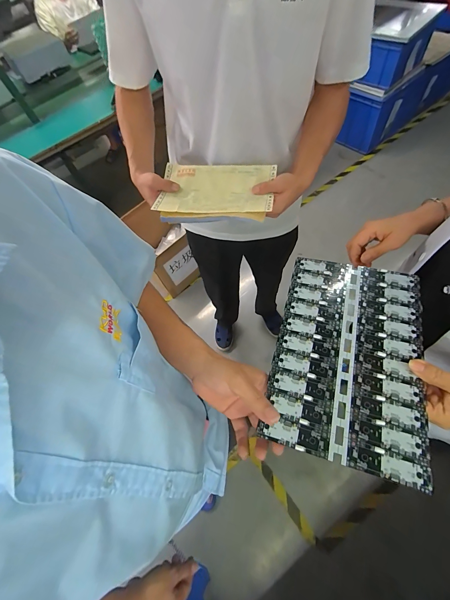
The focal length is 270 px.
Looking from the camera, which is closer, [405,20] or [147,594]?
[147,594]

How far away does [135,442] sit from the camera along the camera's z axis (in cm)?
27.4

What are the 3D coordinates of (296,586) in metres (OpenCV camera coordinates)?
(0.278, 1.111, 1.054)

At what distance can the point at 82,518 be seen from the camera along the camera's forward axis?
9.26 inches

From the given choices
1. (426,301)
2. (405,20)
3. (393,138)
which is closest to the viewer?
(426,301)

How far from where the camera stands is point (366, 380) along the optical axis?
33.1 cm

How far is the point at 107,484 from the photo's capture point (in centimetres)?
25.2

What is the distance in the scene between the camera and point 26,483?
18.8 cm

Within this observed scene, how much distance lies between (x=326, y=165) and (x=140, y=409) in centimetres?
219.0

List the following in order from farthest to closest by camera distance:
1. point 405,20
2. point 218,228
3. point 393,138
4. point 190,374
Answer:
point 393,138 > point 405,20 > point 218,228 > point 190,374

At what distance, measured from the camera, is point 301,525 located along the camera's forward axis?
1.062 meters

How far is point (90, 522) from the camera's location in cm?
24.4

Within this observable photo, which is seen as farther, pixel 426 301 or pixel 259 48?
pixel 259 48

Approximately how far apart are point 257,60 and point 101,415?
595 mm

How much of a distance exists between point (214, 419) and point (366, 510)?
1038mm

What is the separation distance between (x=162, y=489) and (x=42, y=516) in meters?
0.140

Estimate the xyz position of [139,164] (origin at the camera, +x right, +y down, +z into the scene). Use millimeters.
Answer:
(-201, -318, 636)

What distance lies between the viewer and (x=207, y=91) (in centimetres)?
52.3

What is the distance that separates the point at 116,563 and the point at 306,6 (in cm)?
78.7

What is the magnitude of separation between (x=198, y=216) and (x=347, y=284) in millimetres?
307

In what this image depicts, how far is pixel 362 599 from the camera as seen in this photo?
0.962 metres

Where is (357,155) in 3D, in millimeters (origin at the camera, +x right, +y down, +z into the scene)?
(1014, -1105, 2076)
